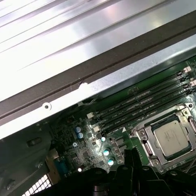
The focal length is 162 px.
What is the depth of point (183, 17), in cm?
8.7
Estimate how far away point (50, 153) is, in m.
0.21
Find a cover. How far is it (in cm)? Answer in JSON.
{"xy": [150, 139], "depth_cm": 22.7}
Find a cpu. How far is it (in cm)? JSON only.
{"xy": [172, 137], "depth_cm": 22.6}
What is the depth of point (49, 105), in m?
0.09
